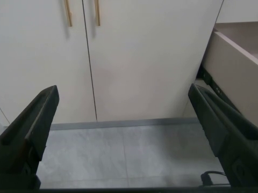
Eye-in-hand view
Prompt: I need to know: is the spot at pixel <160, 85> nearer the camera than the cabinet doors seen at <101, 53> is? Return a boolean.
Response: False

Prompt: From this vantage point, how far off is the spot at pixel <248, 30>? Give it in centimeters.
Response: 71 centimeters from the camera.

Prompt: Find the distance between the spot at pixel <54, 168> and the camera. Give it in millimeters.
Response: 763 millimeters from the camera.

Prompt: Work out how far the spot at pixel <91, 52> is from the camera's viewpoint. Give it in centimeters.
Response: Estimated at 59 centimeters.

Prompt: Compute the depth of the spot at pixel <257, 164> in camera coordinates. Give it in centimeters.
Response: About 7 centimeters from the camera.

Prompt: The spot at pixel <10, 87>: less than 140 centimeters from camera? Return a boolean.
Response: True

